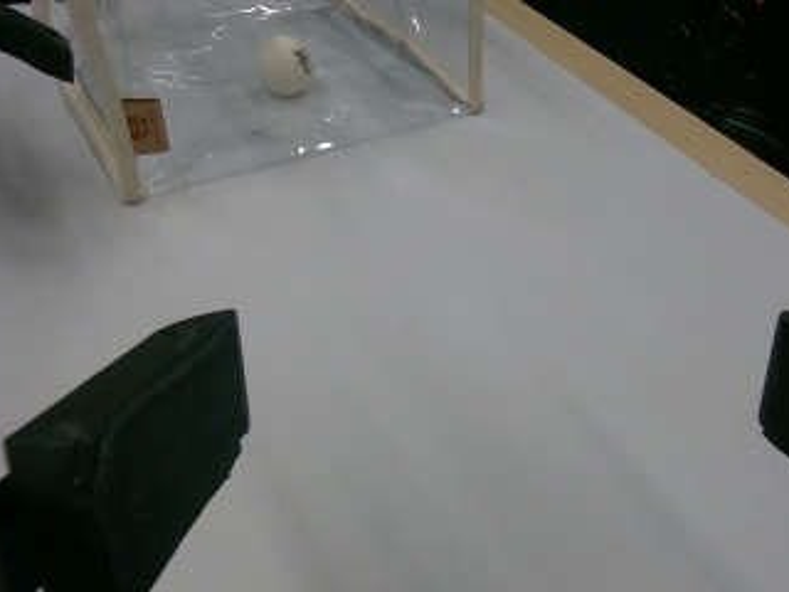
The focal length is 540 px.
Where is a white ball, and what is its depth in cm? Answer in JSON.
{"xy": [282, 60], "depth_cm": 37.4}
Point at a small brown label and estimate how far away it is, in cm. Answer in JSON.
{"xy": [144, 117], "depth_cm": 27.4}
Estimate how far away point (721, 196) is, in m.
0.375
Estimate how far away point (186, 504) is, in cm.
6.9
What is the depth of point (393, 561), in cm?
19.5
